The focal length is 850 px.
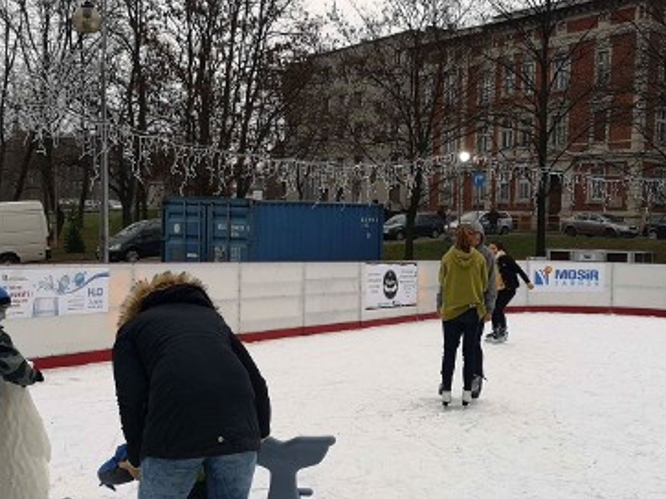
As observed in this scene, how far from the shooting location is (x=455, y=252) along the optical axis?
8.45 meters

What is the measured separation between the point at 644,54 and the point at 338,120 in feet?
36.7

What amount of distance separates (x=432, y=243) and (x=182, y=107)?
1291 centimetres

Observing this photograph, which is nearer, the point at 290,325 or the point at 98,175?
the point at 290,325

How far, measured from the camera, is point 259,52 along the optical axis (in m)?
30.1

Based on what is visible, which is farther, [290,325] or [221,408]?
[290,325]

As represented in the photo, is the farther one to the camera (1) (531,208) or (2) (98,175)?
(1) (531,208)

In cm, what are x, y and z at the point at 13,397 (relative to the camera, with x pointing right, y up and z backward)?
(-184, -86, -507)

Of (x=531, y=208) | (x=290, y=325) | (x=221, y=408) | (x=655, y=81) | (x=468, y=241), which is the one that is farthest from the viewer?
(x=531, y=208)

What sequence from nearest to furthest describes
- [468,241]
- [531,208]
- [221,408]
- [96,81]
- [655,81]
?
[221,408] → [468,241] → [96,81] → [655,81] → [531,208]

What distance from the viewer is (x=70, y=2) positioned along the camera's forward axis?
3303 cm

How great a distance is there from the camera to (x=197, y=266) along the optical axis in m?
14.2

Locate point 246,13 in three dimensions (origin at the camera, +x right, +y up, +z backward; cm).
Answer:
(-298, 827, -3030)

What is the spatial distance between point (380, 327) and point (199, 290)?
44.8ft

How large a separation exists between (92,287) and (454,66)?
22461 mm

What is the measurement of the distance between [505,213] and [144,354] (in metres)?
39.1

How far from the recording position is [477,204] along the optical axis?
46.0 metres

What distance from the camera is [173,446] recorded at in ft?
9.42

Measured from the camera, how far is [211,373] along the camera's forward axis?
9.62 feet

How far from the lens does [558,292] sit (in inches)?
791

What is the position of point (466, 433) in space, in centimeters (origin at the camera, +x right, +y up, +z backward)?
(123, -169, -766)

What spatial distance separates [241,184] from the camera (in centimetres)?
3181

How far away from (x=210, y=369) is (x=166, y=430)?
0.80ft
